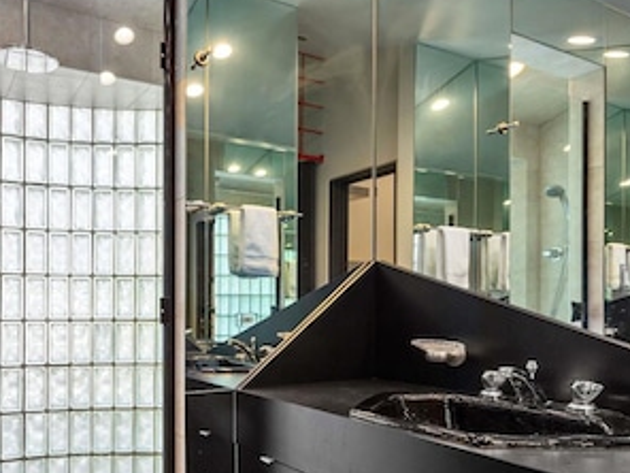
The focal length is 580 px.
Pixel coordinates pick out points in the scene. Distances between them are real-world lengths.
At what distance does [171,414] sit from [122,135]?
1166 mm

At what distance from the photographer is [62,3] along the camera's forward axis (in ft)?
6.96

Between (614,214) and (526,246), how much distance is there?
0.87 ft

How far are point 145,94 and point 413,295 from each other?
1260 millimetres

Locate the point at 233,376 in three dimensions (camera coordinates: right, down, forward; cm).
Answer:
(-29, 49, 195)

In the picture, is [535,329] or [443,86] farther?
[443,86]

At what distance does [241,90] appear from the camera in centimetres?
222

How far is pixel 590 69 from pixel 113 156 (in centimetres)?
162

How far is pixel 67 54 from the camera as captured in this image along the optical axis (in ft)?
7.14

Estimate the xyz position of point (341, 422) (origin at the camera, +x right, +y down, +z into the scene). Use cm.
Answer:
(6, 49, 150)

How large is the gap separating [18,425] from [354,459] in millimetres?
1444

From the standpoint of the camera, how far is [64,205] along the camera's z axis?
2.19 meters

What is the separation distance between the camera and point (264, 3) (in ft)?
7.52

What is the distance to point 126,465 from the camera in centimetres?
224

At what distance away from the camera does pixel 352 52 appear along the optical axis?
92.0 inches

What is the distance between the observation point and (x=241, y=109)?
7.23 ft

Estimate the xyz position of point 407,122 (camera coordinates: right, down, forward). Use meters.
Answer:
(0.30, -0.39, 2.25)

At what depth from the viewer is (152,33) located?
2.14 m

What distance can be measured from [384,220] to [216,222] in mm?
631

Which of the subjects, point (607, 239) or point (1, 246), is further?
point (1, 246)
